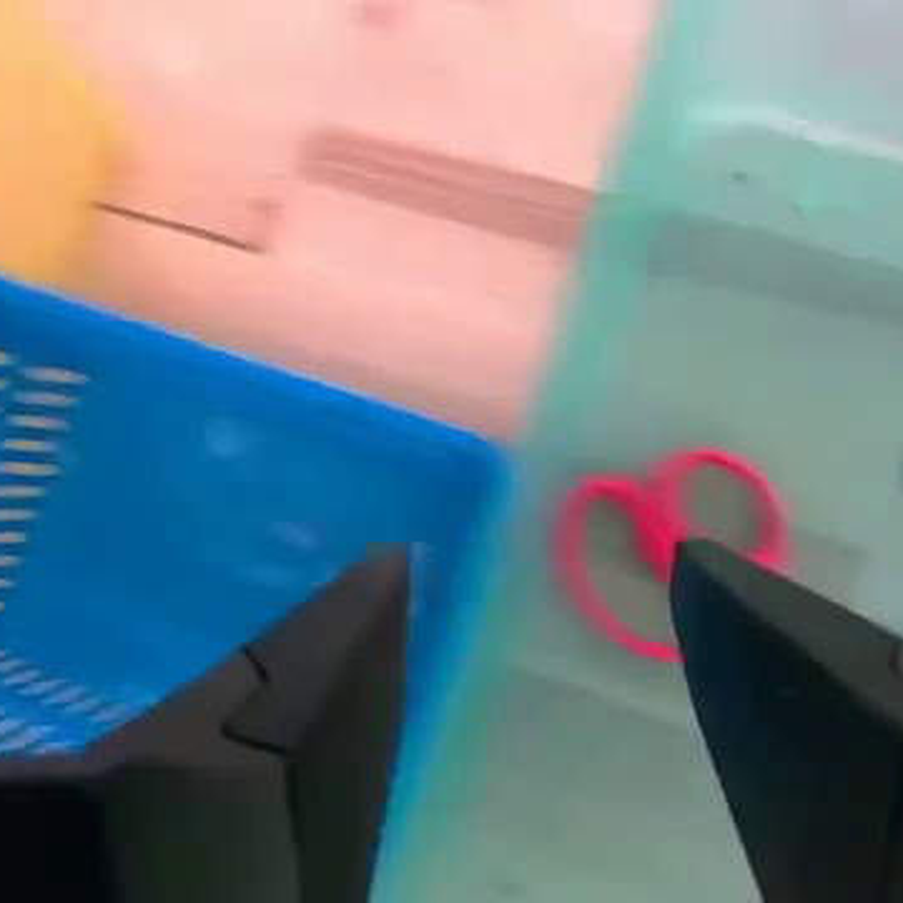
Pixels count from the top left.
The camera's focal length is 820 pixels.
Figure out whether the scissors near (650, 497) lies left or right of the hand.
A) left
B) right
B)
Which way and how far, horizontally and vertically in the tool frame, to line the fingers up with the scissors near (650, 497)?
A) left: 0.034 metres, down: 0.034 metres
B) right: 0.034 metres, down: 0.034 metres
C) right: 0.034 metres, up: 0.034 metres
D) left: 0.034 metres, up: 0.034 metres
B)
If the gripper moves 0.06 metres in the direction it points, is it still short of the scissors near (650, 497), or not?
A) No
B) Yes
B)
